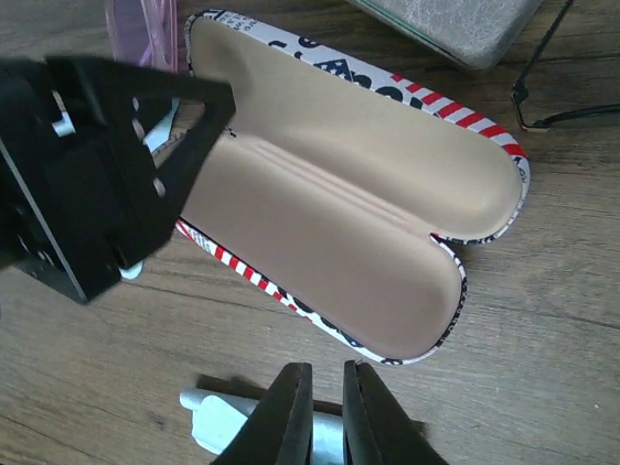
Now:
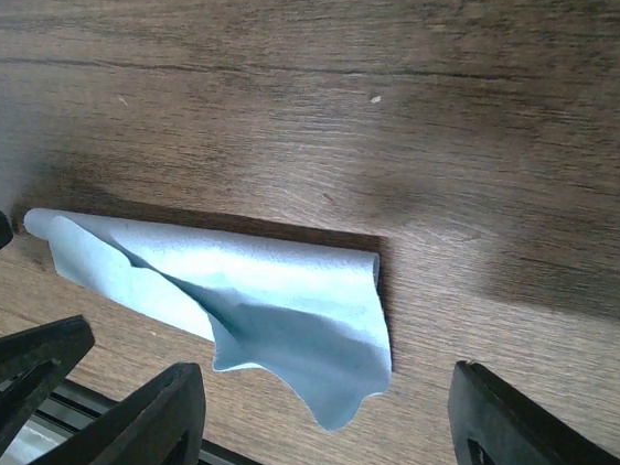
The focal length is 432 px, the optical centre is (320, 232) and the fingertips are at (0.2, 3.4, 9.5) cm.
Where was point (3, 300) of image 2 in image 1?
[108, 452]
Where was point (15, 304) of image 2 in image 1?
[120, 456]
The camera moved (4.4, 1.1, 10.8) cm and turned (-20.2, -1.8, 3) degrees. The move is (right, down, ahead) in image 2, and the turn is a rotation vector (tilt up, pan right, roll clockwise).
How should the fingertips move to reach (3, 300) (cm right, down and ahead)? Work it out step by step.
Same point in image 1: (108, 452)
Lens distortion: small
With the camera's turn undone = (108, 452) rotated by (20.2, 1.8, -3) degrees = (152, 291)
Disparity in x = 152 - 3 = 149 px
Pixels from centre = 152 - 320 = -168 px
Depth = (focal length * move right - pixels from centre * move ahead) / disparity = (432 * 4.4 - (-168) * 10.8) / 149 = (1900.8 - (-1814.4)) / 149 = 3715.2 / 149 = 24.9 cm
Right of the camera: about -18.5 cm
Down from the camera: about 4.0 cm
From the fingertips = (right, down, depth) - fingertips = (-18.5, 4.0, 24.9) - (0.2, 3.4, 9.5) = (-18.7, 0.6, 15.4) cm
Between the fingers? no
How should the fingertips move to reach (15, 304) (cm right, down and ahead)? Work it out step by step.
Same point in image 1: (120, 456)
Lens distortion: small
With the camera's turn undone = (120, 456) rotated by (20.2, 1.8, -3) degrees = (164, 293)
Disparity in x = 164 - 15 = 149 px
Pixels from centre = 164 - 320 = -156 px
Depth = (focal length * move right - pixels from centre * move ahead) / disparity = (432 * 4.4 - (-156) * 10.8) / 149 = (1900.8 - (-1684.8)) / 149 = 3585.6 / 149 = 24.1 cm
Right of the camera: about -17.2 cm
Down from the camera: about 4.1 cm
From the fingertips = (right, down, depth) - fingertips = (-17.2, 4.1, 24.1) - (0.2, 3.4, 9.5) = (-17.4, 0.7, 14.6) cm
Between the fingers? no
